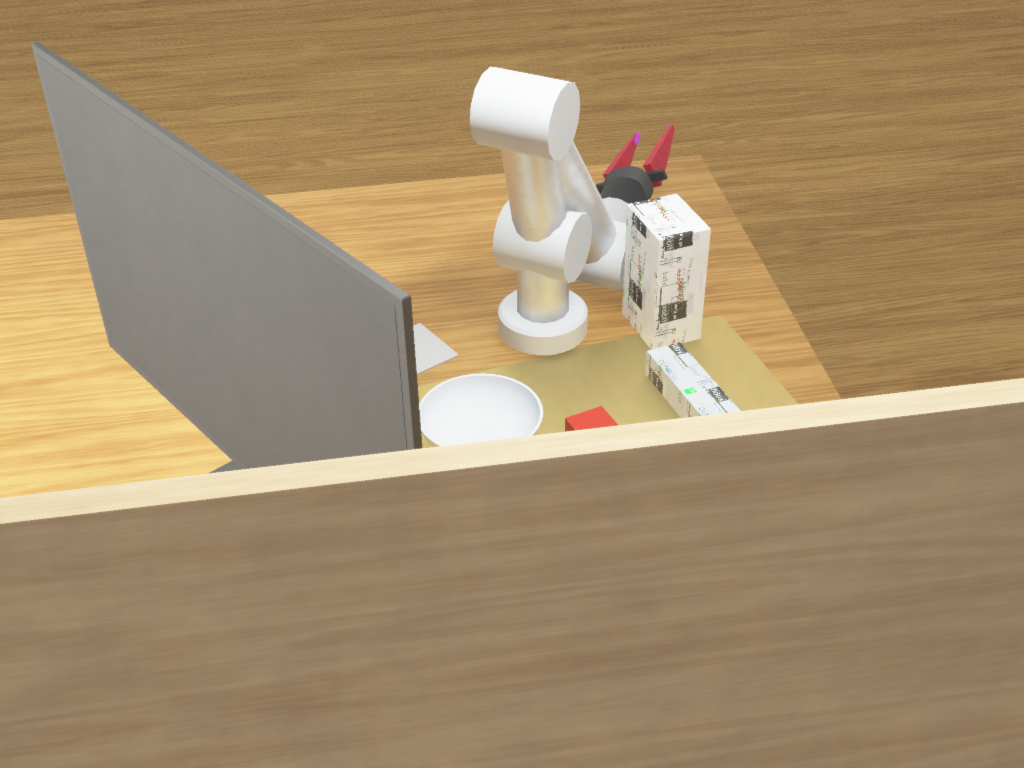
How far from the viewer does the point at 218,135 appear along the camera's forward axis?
12.320 ft

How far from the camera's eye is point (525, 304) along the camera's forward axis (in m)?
1.55

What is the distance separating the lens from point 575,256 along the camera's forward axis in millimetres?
1507

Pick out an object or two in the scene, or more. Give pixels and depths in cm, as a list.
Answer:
- monitor [230, 293]: 111.5 cm
- box [665, 270]: 150.2 cm

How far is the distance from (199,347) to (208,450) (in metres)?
0.24

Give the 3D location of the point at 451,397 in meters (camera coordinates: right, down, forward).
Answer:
(-0.069, 0.015, 1.469)

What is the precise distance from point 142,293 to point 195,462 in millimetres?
222

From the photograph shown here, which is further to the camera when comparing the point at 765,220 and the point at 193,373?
the point at 765,220

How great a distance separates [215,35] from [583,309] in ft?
10.28

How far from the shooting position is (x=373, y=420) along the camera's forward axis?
39.45 inches

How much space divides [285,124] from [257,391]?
278.4cm

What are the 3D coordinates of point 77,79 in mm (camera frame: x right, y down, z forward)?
(-396, -278, 1179)

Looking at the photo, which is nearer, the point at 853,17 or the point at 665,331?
the point at 665,331

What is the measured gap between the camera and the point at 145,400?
1.51 m

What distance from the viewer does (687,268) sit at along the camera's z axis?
1512 mm

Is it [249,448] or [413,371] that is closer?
[413,371]

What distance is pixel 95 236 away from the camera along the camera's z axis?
4.355ft

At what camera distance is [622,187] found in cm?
167.5
